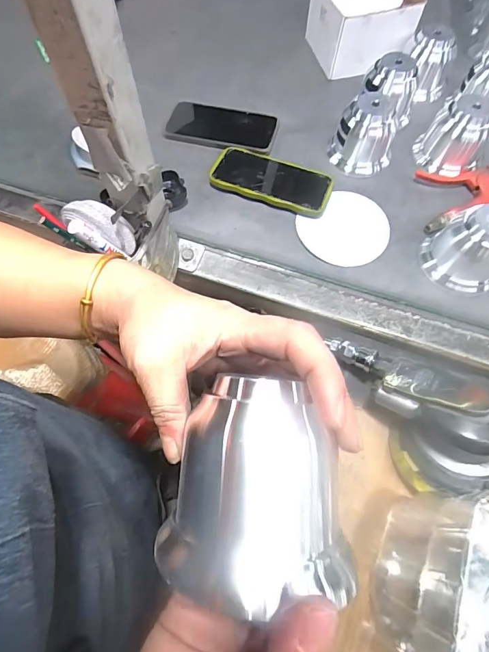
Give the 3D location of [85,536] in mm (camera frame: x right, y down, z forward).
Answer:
(-104, 133, 256)

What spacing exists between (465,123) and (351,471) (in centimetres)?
45.9

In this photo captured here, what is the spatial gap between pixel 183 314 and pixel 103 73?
0.188m

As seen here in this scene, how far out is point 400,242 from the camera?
50.9cm

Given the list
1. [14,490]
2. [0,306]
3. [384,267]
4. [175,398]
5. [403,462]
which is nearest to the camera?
[14,490]

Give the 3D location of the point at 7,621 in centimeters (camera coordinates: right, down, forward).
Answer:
(-8.1, 9.9, 13.6)

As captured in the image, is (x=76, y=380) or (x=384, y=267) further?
(x=76, y=380)

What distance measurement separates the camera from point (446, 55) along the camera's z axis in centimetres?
56.8

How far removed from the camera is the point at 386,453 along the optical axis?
0.422m

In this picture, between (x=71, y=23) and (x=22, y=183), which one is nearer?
(x=71, y=23)

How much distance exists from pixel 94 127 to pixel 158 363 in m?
0.219

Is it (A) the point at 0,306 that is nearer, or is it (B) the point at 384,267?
(A) the point at 0,306

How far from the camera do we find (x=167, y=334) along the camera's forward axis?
19.3cm

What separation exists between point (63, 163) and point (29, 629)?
0.570m

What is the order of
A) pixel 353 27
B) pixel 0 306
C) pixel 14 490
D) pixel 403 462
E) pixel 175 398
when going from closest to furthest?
1. pixel 14 490
2. pixel 175 398
3. pixel 0 306
4. pixel 403 462
5. pixel 353 27

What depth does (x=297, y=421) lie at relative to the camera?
0.583 feet

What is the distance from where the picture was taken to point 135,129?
1.004 ft

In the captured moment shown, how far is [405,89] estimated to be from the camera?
21.10 inches

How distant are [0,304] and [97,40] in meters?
0.187

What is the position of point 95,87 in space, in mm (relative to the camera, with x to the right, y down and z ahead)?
(-107, -171, 255)

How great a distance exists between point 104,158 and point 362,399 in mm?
360

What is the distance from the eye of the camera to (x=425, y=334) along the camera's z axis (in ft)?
1.501

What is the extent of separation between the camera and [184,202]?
0.518 meters
